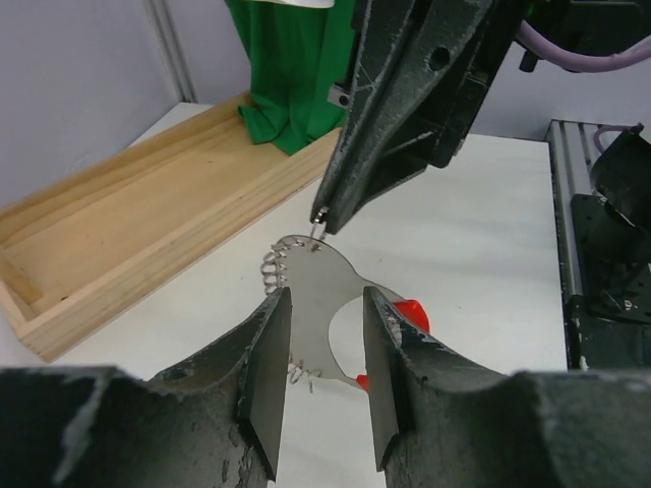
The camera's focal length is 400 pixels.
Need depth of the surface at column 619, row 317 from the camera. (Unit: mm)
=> 403
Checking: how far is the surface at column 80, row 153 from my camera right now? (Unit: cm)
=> 65.3
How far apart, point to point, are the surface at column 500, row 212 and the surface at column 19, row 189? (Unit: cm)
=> 68.3
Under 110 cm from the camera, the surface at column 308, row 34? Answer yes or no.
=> yes
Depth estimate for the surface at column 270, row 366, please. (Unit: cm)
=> 9.5
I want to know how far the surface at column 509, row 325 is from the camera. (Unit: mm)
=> 416
